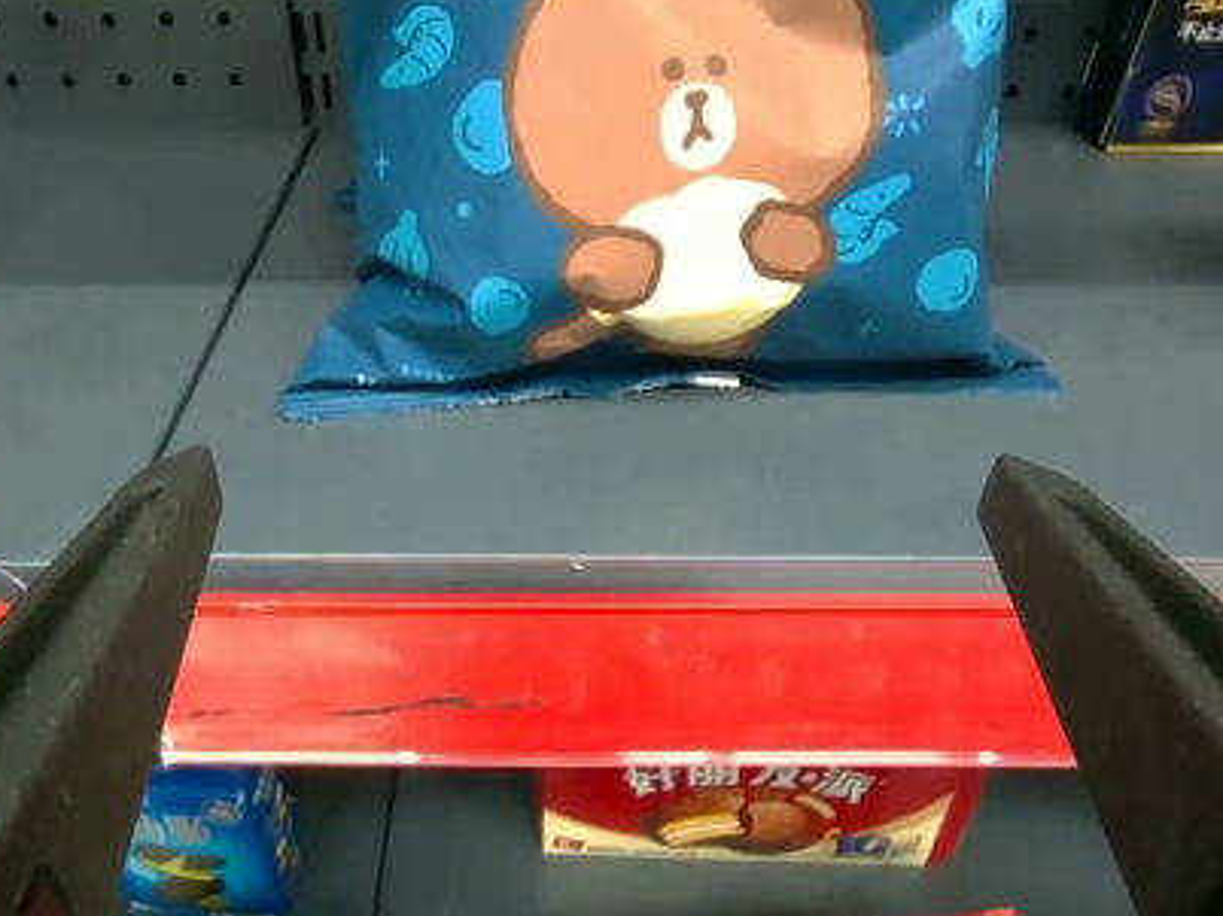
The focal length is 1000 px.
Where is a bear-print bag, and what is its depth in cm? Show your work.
Position in the image: (679, 147)
Opposite edges: (357, 192), (992, 165)
Size in pixels = √((992 - 357)² + (192 - 165)²) = 636 px
Actual size ≈ 17.2 cm
Depth = focal length · actual size / size in pixels = 1000 · 17.2 / 636 = 27.0 cm
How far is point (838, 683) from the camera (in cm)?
23.8
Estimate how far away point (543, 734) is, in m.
0.244
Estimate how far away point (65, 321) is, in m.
0.320
